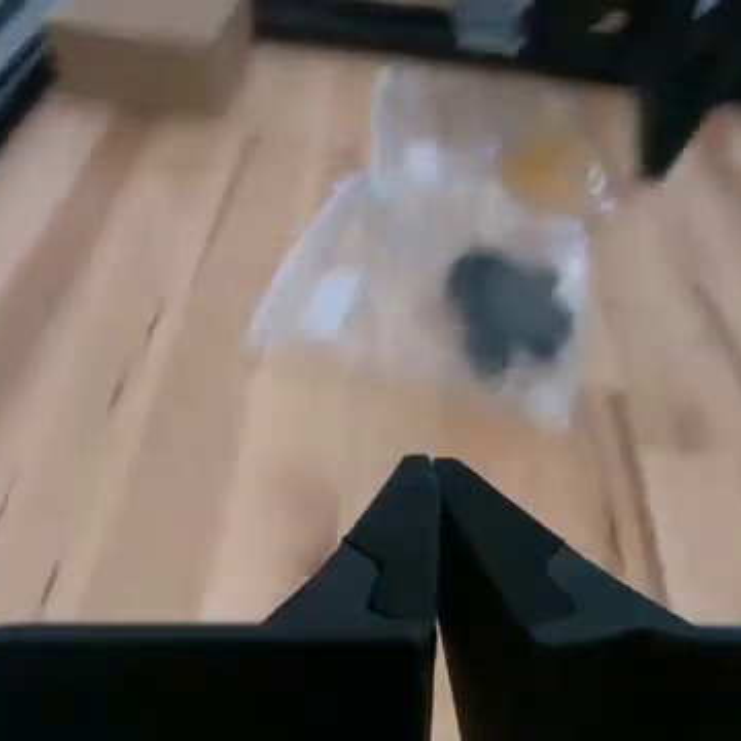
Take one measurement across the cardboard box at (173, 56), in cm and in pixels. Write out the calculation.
Actual span ~ 12.7 cm
Endpoints: (52, 56), (245, 56)
Apparent span = 245 - 52 = 193 px
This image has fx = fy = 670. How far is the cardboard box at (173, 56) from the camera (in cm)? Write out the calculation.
Depth = focal length * actual span / apparent span = 670 * 12.7 / 193 = 44.1 cm
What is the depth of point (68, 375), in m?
0.296
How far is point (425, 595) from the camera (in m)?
0.063
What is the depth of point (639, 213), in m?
0.426
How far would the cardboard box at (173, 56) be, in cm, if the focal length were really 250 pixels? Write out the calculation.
Depth = focal length * actual span / apparent span = 250 * 12.7 / 193 = 16.5 cm
